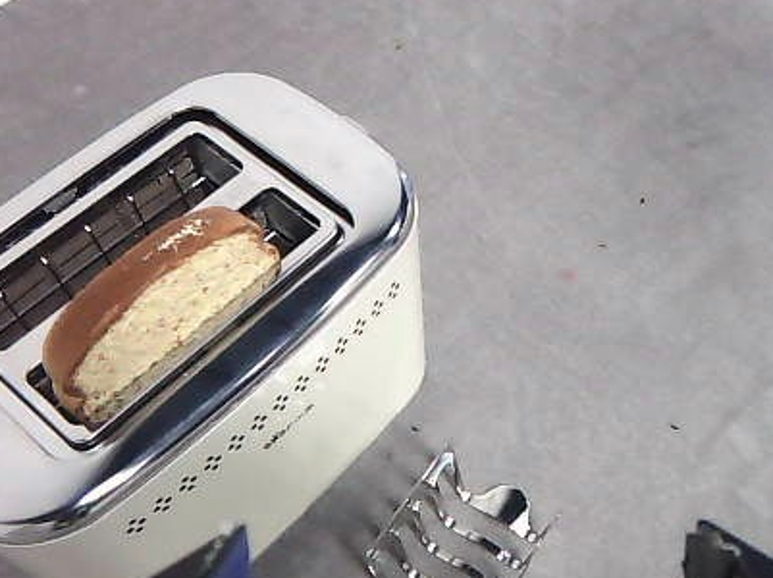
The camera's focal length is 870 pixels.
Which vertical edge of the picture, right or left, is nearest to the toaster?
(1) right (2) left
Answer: (2) left
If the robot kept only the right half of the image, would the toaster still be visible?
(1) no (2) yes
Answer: (1) no
